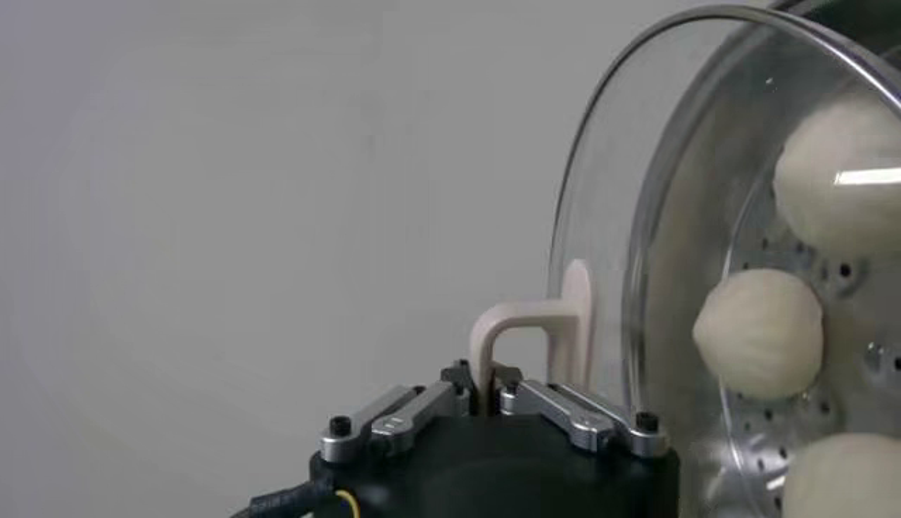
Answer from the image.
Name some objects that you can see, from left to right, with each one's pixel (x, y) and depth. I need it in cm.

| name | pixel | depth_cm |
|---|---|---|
| white steamed bun | [759, 331] | 25.2 |
| white steamed bun | [836, 180] | 19.5 |
| white steamed bun | [842, 475] | 19.1 |

